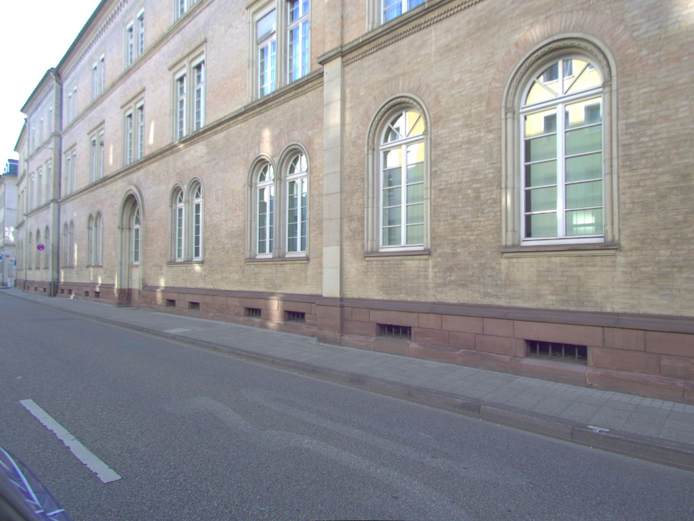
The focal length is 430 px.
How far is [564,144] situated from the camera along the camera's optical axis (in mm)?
5990

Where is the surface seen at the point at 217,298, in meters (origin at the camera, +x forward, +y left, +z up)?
(13.15, 3.88, -1.12)

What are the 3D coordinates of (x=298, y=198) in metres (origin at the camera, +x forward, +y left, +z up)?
(10.87, 1.21, 1.51)

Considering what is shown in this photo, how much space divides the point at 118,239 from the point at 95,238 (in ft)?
12.9

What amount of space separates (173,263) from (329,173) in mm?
8953

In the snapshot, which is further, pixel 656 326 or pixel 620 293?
pixel 620 293

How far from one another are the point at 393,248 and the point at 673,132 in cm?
458

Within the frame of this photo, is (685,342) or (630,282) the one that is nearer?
(685,342)

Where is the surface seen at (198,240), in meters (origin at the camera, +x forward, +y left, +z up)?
(14.64, 4.92, 0.65)

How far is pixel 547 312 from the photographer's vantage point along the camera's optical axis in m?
5.88

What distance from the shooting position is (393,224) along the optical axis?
8877 mm

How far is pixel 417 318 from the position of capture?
7.42m

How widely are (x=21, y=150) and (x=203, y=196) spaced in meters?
40.2

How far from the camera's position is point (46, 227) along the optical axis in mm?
29706

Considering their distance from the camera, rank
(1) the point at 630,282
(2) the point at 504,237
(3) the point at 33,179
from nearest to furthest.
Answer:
(1) the point at 630,282 → (2) the point at 504,237 → (3) the point at 33,179

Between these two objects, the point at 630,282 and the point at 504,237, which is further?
the point at 504,237

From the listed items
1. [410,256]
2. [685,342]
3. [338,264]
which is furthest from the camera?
[338,264]

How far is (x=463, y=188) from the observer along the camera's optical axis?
22.7ft

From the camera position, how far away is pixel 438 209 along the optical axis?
23.7ft

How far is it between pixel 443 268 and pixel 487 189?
1.43 meters

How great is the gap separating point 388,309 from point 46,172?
31461 mm

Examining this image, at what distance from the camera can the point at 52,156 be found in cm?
2867

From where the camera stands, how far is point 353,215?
8.70 m
